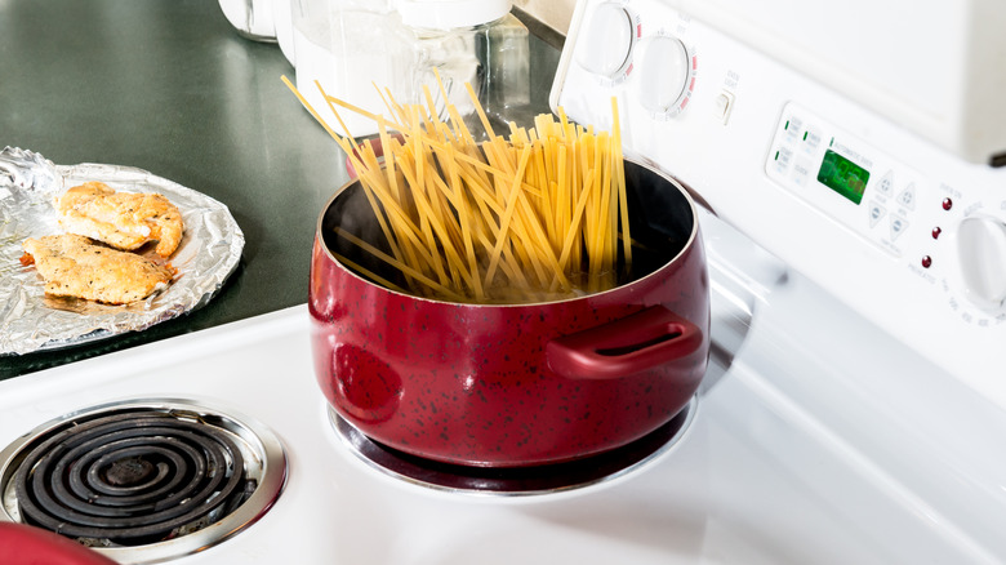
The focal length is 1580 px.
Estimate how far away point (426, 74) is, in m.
1.449
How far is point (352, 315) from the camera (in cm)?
95.4
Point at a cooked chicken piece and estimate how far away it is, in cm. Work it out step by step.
Pixel: (93, 270)
Opposite edges: (22, 257), (165, 284)
Size in the image = sqrt((165 - 22)^2 + (284 - 257)^2) = 146 px
Physical size ≈ 11.4 cm
Distance = focal length * physical size / size in the image = 1580 * 11.4 / 146 = 123.4 cm
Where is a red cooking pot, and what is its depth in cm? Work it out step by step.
Pixel: (513, 346)
Opposite edges: (316, 365), (707, 330)
Size in the image = sqrt((707 - 316)^2 + (365 - 330)^2) = 393 px
Physical size ≈ 23.4 cm
Distance = focal length * physical size / size in the image = 1580 * 23.4 / 393 = 94.1 cm
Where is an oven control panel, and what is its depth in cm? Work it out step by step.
Pixel: (846, 179)
Opposite edges: (775, 129), (918, 230)
Size in the image = sqrt((918 - 775)^2 + (230 - 129)^2) = 175 px
Physical size ≈ 10.6 cm
Distance = focal length * physical size / size in the image = 1580 * 10.6 / 175 = 95.7 cm
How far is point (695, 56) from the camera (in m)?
1.058
